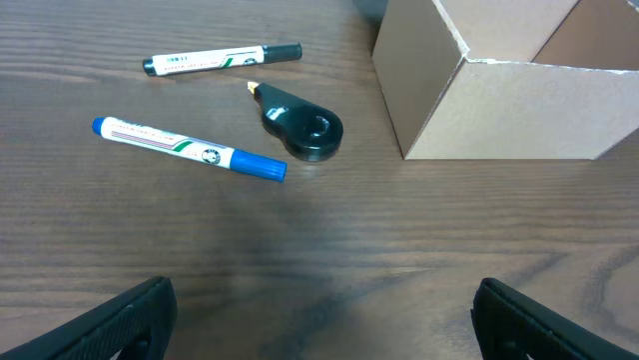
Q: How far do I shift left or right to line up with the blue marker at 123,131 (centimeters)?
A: 13.8 centimeters left
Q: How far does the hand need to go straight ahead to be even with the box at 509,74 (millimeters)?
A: 133 millimeters
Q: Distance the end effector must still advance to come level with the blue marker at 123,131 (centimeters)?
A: 14.6 centimeters
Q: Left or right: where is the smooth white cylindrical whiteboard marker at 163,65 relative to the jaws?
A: left
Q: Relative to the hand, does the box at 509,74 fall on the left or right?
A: right
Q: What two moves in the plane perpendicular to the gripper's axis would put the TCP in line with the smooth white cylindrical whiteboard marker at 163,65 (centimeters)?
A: 13.2 centimeters left and 4.0 centimeters up
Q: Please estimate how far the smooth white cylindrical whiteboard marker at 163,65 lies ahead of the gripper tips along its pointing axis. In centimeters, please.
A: 21.2 centimeters
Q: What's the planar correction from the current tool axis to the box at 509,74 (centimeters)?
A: 11.4 centimeters right and 4.4 centimeters up
